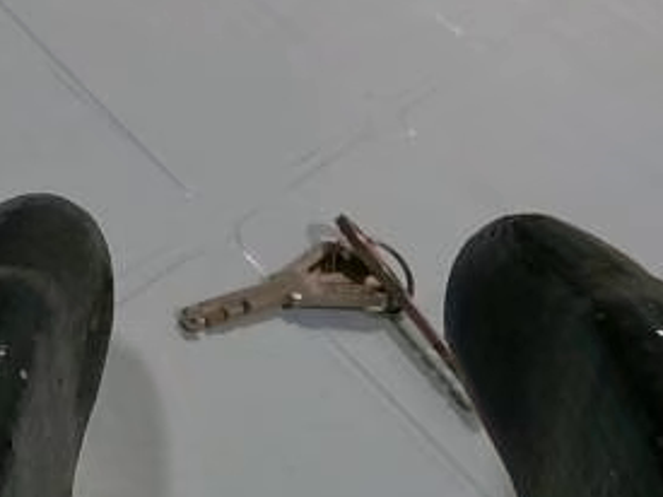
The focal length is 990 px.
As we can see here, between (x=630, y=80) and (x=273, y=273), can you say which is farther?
(x=630, y=80)

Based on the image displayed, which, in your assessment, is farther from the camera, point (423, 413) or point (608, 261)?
point (423, 413)

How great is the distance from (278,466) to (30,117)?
0.356 feet

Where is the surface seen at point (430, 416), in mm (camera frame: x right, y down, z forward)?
(22, 36, 223)

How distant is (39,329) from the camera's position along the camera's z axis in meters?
0.07

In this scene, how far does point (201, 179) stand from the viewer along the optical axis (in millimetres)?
250

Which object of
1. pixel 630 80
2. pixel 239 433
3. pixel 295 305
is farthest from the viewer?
pixel 630 80

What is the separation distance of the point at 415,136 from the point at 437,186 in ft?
0.09

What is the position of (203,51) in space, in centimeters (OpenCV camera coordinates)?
(-4.0, -6.3, 30.6)

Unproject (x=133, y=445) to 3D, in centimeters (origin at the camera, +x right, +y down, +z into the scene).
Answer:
(-3.5, 3.5, 17.7)

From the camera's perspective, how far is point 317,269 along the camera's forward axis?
0.792 ft

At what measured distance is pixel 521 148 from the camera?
36.3 cm

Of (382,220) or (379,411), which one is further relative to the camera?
(382,220)

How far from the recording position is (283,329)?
8.68 inches

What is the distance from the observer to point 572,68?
0.47 m

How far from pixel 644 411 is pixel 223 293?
15.3cm

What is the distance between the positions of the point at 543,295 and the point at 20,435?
0.157ft

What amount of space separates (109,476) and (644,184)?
279mm

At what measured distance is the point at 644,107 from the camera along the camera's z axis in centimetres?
46.9

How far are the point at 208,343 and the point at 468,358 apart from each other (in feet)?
0.35

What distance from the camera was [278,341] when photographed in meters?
0.22

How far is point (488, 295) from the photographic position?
10.2cm

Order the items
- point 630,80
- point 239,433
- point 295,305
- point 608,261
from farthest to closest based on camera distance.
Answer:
point 630,80 → point 295,305 → point 239,433 → point 608,261
